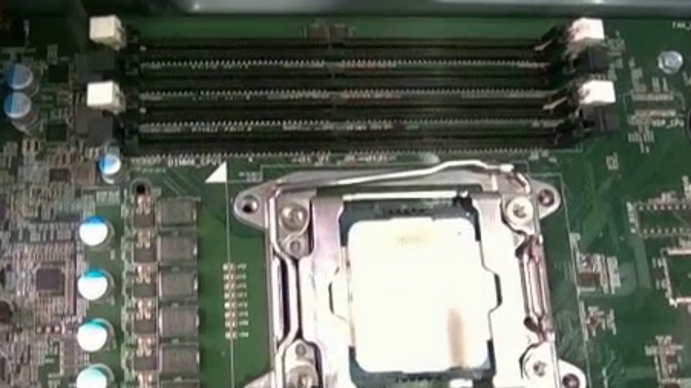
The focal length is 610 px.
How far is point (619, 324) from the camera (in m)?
0.19
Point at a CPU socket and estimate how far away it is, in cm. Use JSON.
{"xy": [408, 292], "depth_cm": 17.6}
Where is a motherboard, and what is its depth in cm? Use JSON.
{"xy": [472, 227], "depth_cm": 18.2}
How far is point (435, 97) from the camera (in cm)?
19.7
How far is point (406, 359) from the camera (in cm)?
17.2
